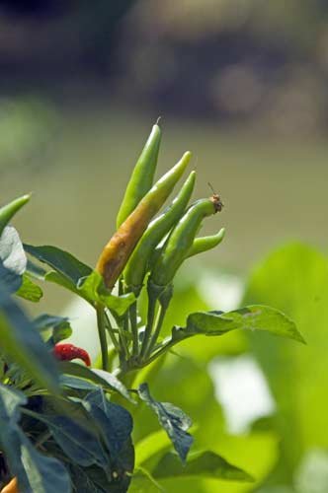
What's the 3D distance the red chili pepper at pixel [70, 353] to the green stem at pixel [102, 334]?
23 millimetres
depth from camera for the green chili pepper at pixel [136, 225]
689 millimetres
is the red chili pepper at pixel [70, 353] closer than 500 millimetres to the camera
Answer yes or no.
no
Please report the distance between the lens and the green leaf at pixel [239, 322].
678 millimetres
